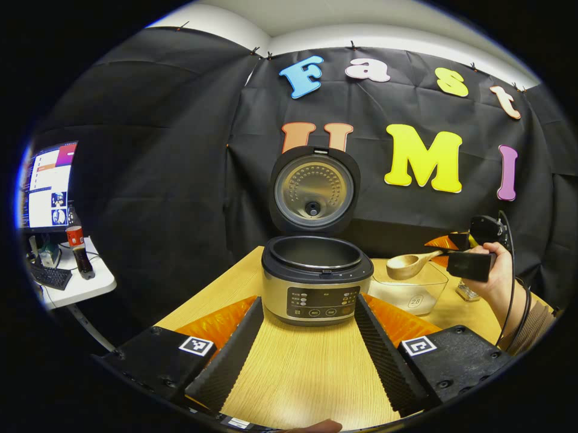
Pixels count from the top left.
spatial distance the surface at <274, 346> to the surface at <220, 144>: 88.8 centimeters
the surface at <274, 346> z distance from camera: 24.7 centimeters
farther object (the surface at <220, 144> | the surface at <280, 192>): the surface at <220, 144>
